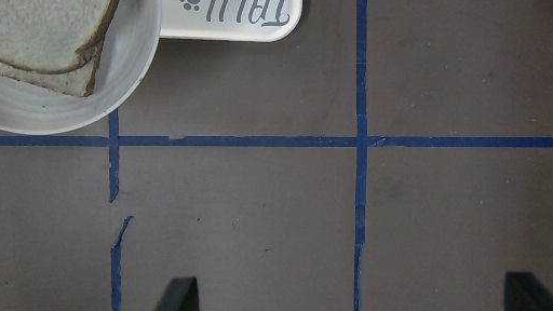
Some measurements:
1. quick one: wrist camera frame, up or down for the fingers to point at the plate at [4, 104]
Up
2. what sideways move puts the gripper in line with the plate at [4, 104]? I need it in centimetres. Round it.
24 cm to the left
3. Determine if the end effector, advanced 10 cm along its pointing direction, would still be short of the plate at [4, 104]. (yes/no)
Yes
